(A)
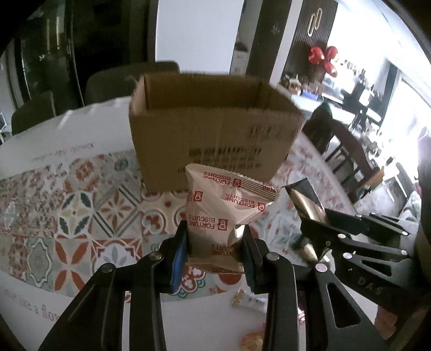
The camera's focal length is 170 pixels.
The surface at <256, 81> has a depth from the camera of twenty-seven centimetres.
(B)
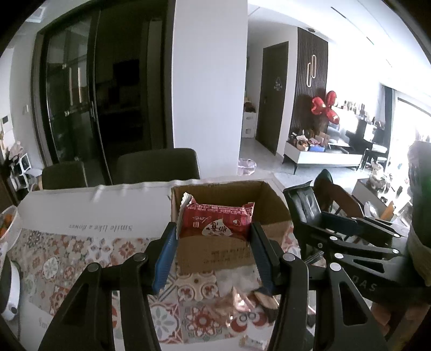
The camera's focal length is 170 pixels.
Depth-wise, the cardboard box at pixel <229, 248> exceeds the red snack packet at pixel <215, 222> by nineteen centimetres.
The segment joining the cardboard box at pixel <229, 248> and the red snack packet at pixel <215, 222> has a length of twenty-one centimetres.
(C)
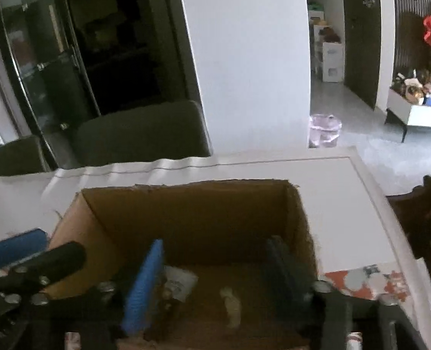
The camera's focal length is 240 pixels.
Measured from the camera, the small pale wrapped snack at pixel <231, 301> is twenty-five centimetres away.
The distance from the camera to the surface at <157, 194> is twenty-two centimetres.
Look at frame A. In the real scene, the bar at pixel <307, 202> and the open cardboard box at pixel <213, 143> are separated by thirteen centimetres, point to point.
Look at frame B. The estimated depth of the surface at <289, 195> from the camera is sixteen centimetres.
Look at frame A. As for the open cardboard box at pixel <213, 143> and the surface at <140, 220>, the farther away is the surface at <140, 220>.
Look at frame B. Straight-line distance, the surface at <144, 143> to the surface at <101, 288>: one hundred sixty-one centimetres.
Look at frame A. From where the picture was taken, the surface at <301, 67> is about one hundred seventy-seven centimetres away.
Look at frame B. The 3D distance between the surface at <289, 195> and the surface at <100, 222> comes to fifty-five centimetres.
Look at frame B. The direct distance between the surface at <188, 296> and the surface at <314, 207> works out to thirty centimetres.
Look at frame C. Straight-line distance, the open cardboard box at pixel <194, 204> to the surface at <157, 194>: four centimetres.
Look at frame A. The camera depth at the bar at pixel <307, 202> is fifteen centimetres.
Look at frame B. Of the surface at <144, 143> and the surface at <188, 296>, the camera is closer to the surface at <188, 296>.
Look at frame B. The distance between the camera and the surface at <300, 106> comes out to two hundred eight centimetres.
